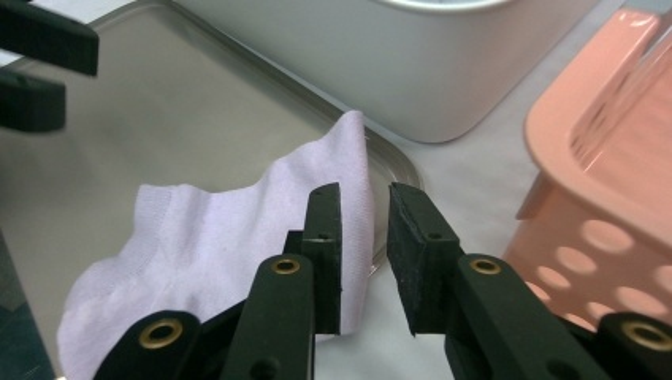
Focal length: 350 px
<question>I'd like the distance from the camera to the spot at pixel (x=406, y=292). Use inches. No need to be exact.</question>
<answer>3 inches</answer>
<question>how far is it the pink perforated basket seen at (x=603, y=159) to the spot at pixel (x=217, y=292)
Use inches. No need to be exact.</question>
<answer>7 inches</answer>
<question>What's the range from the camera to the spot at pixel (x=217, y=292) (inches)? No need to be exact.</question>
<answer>5 inches</answer>
